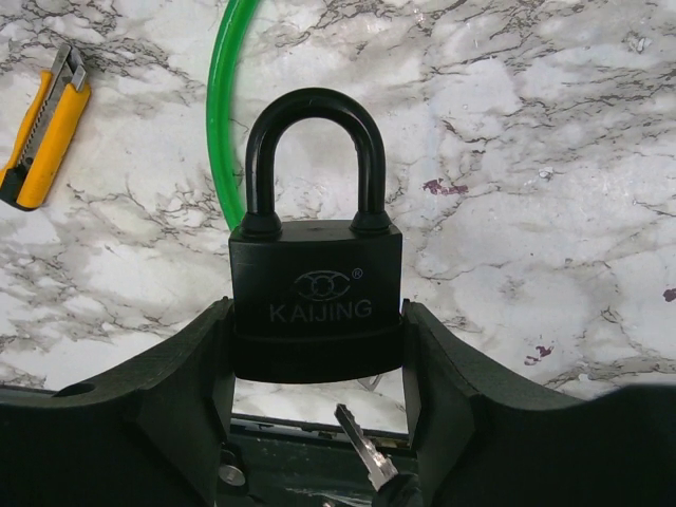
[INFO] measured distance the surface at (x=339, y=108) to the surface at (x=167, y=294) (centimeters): 26.9
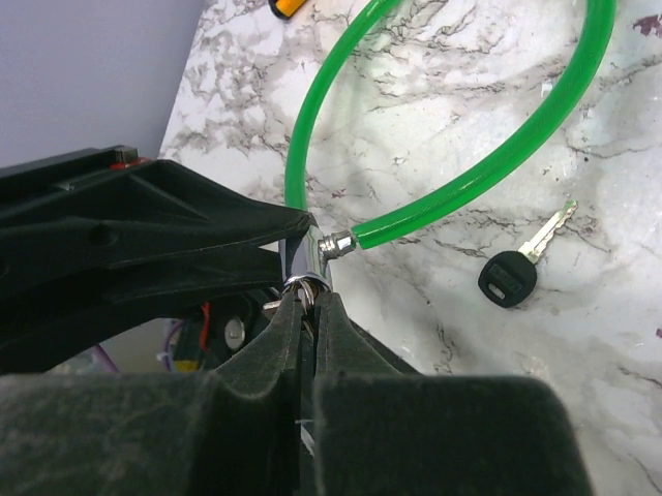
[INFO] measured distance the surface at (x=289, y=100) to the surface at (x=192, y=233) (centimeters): 24.9
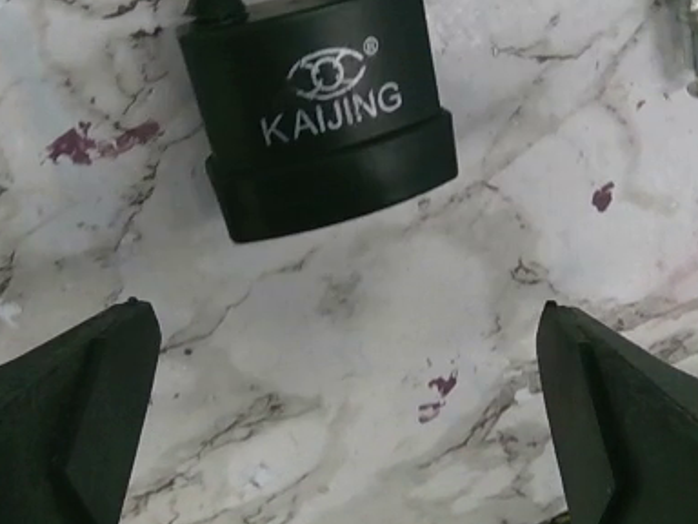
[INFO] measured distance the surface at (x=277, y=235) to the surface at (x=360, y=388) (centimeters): 8.3
